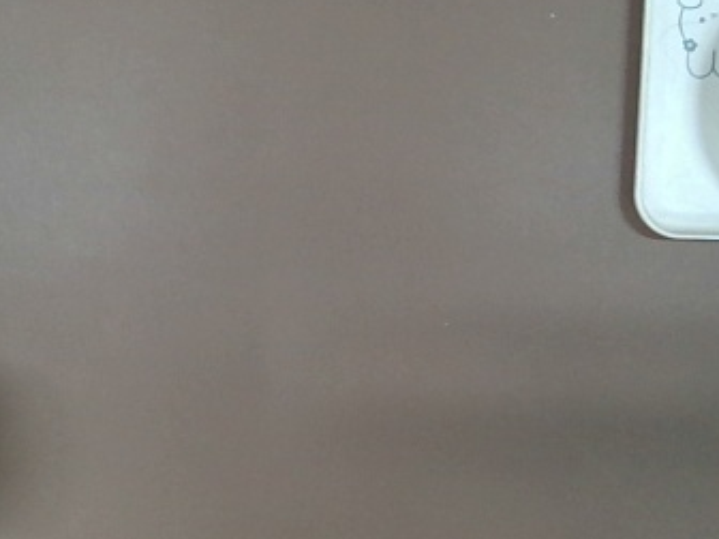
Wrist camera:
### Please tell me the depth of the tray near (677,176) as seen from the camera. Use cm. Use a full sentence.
In this image, the depth of the tray near (677,176) is roughly 65.7 cm.

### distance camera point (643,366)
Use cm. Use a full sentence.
Point (643,366) has a depth from the camera of 66.4 cm.

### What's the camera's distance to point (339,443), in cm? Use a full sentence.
Point (339,443) is at a depth of 63.8 cm.

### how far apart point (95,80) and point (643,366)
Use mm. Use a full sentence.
The vector from point (95,80) to point (643,366) has a length of 471 mm.

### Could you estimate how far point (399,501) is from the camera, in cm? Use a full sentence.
The range from the camera to point (399,501) is 64.5 cm.

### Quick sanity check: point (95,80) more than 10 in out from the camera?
Yep

